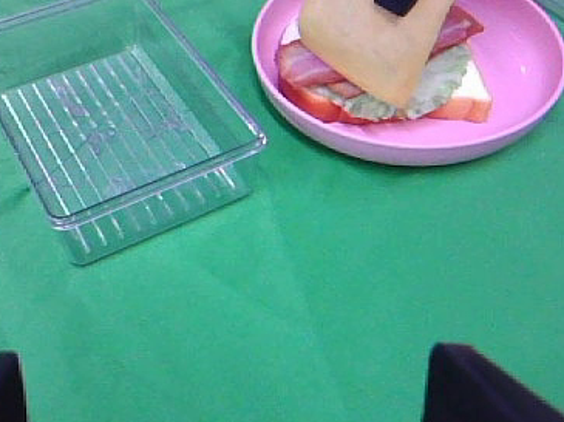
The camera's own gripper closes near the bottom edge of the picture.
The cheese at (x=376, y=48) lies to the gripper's right.
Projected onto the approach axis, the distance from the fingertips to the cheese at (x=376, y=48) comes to 36 cm.
